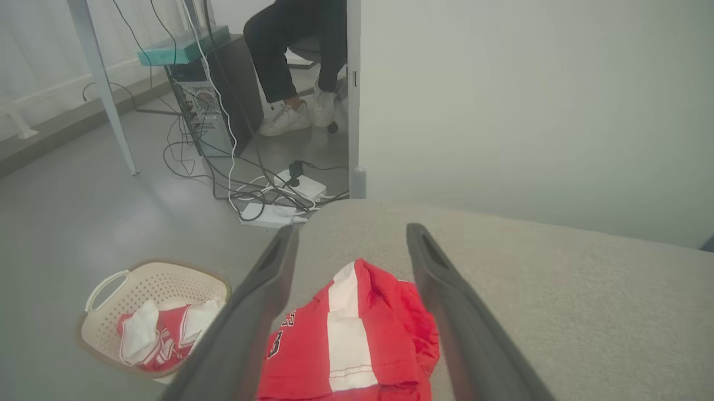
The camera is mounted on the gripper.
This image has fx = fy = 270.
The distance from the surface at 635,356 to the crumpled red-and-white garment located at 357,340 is 29.8 cm.
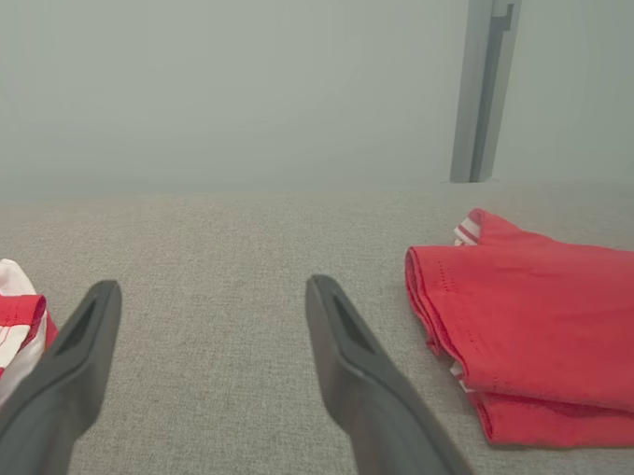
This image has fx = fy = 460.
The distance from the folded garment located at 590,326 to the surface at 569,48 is 59.7 cm.
